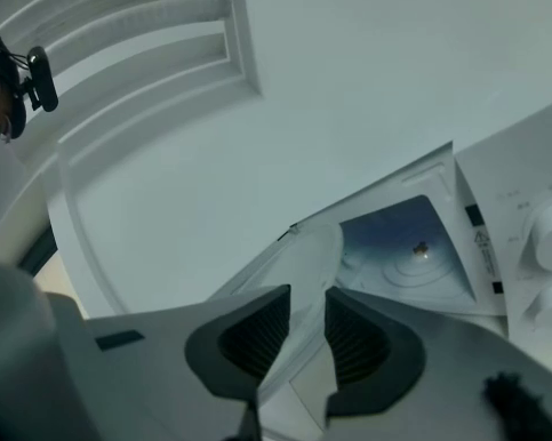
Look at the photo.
Give the range difference of pixel (287, 82) relative to pixel (375, 247). Measure in cm. A rough figure will do. -> Depth difference is 14 cm.
Work out how far pixel (224, 246) is from pixel (375, 247). Measure in cm. A rough figure will do. -> Just about 47 cm.
What's the depth of pixel (273, 194) in this frame (cm)? A rough figure will do. -> 66 cm from the camera.
